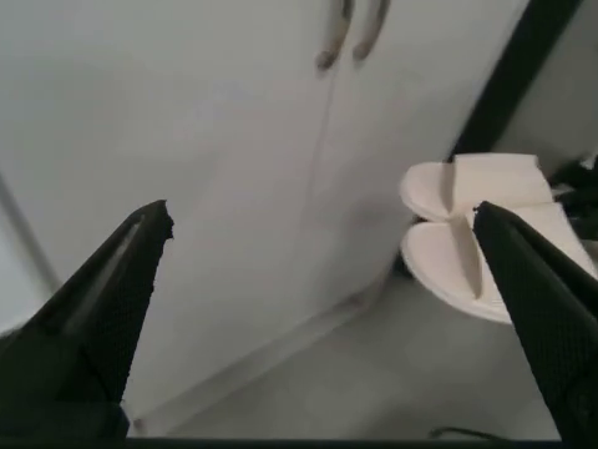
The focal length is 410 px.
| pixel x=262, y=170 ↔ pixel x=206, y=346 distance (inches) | 7.4 |
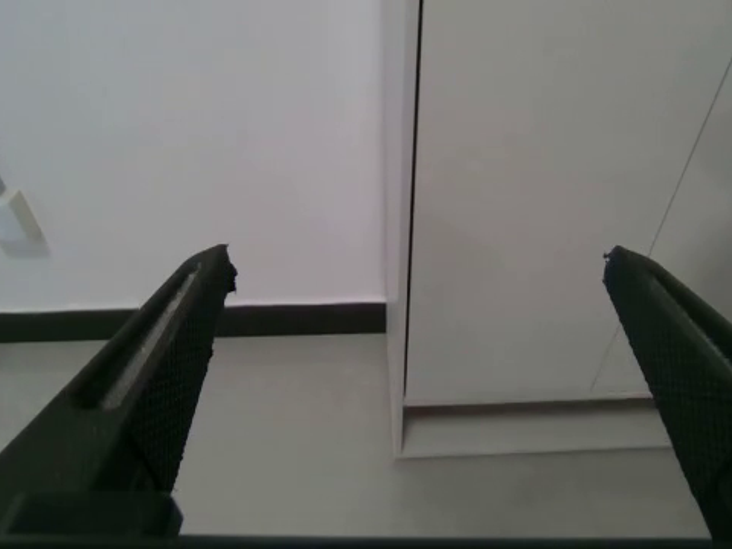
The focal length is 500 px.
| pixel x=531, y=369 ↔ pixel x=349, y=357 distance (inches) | 12.8 |
